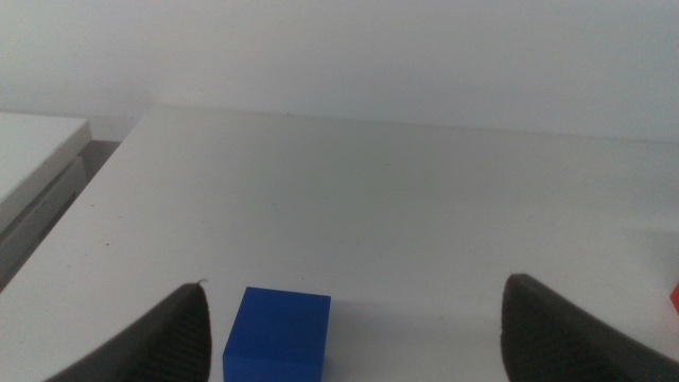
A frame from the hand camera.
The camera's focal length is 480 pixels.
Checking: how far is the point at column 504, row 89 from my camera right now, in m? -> roughly 0.600 m
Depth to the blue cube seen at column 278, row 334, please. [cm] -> roughly 25.7 cm
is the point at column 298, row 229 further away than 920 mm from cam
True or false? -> false
